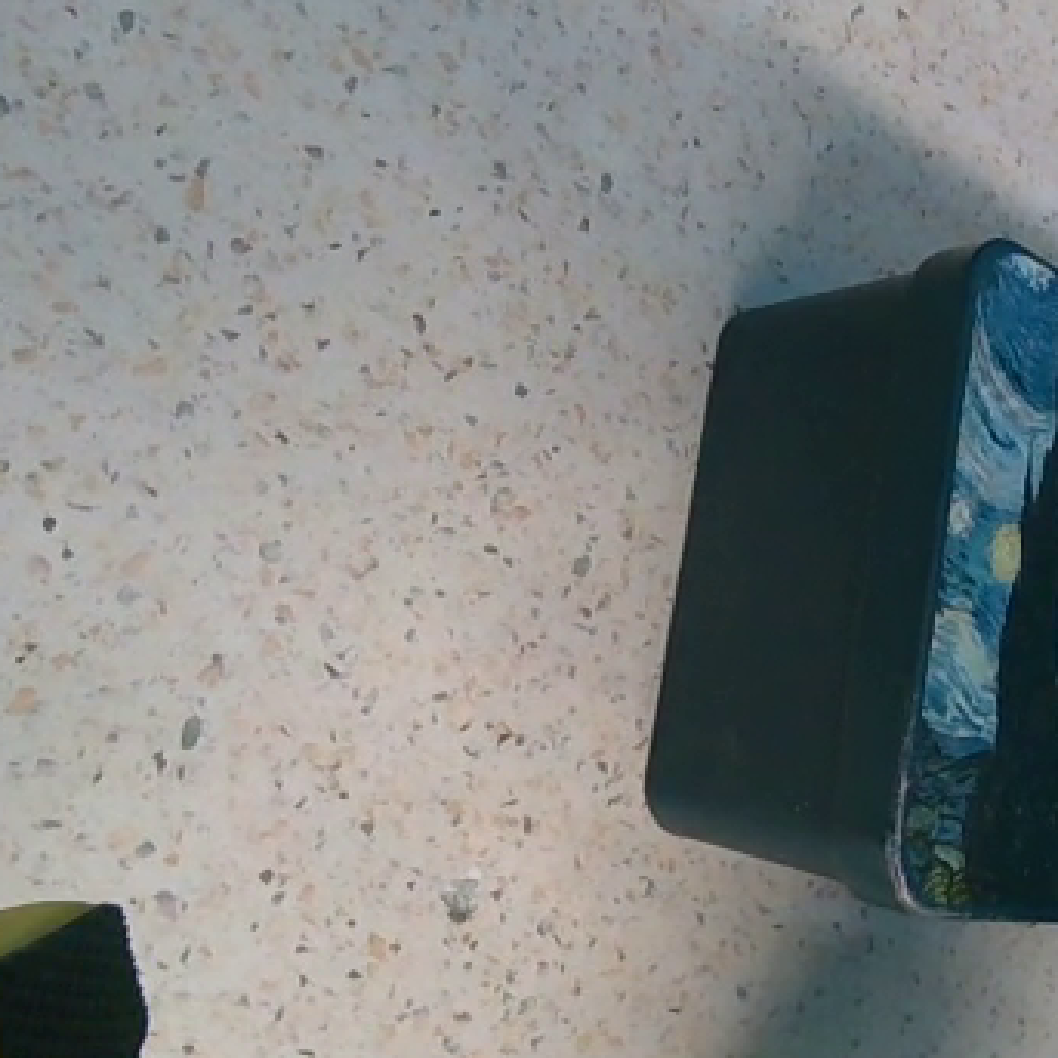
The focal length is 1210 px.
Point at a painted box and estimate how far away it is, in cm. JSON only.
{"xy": [1010, 593], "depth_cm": 23.0}
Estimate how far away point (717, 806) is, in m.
0.247
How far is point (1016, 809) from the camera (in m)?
0.229
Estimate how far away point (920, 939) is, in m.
0.325
